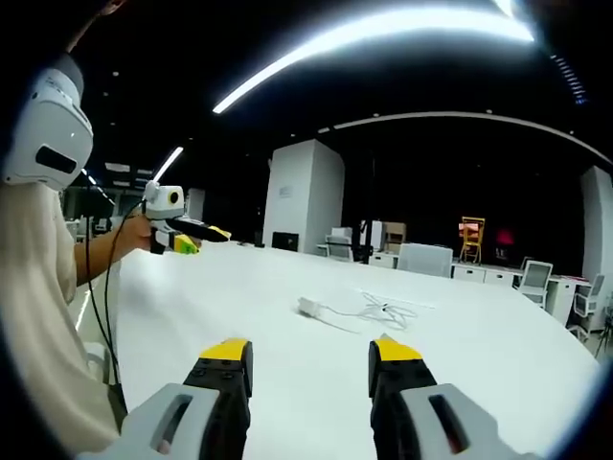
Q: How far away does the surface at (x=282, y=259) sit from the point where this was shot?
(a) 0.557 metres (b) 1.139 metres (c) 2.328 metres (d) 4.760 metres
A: b
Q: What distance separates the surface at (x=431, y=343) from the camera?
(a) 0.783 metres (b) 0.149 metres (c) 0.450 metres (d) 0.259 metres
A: d
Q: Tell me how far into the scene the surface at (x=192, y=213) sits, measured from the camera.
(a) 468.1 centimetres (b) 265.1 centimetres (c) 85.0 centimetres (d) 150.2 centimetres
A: a
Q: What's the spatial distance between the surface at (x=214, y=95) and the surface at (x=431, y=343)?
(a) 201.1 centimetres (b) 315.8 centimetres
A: b
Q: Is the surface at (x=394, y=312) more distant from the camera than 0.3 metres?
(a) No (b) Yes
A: b
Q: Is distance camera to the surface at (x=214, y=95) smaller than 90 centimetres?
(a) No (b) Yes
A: a
